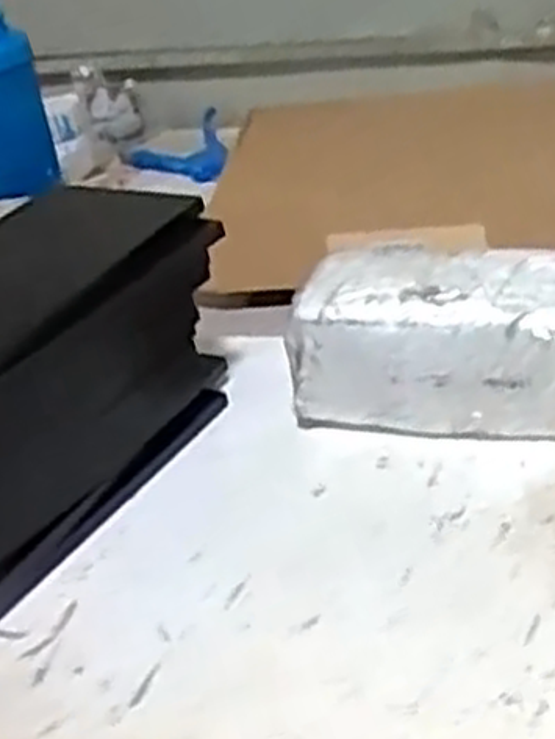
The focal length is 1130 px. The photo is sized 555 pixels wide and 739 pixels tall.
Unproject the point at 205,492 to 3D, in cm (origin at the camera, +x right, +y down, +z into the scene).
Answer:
(-5.1, 9.0, 81.8)

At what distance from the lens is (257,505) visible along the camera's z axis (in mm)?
790

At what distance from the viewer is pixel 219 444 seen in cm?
87.3

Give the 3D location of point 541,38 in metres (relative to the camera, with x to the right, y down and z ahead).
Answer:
(0.299, -0.373, 1.272)

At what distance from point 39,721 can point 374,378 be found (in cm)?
31.8

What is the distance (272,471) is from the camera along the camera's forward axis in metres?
0.824

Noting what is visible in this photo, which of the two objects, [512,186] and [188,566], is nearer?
[188,566]

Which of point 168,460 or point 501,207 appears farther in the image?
point 501,207

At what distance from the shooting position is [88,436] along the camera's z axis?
2.535 feet

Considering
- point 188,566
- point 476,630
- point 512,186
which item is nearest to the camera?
point 476,630

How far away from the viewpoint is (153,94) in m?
1.530

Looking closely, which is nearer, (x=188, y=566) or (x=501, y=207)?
(x=188, y=566)

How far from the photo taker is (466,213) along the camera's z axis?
0.987m

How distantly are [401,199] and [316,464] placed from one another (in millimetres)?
281

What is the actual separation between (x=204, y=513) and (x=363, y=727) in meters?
0.239

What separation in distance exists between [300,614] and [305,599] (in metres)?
0.015

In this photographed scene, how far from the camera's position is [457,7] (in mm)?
1291

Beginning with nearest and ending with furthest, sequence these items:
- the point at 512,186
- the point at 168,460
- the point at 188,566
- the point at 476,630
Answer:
the point at 476,630, the point at 188,566, the point at 168,460, the point at 512,186

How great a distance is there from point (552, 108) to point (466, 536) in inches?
17.01

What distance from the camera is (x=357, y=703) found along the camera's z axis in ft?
2.010

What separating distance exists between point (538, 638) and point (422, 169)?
473 mm

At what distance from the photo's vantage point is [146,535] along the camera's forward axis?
78.2 cm

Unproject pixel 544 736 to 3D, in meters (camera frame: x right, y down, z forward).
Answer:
(0.140, 0.192, 0.571)
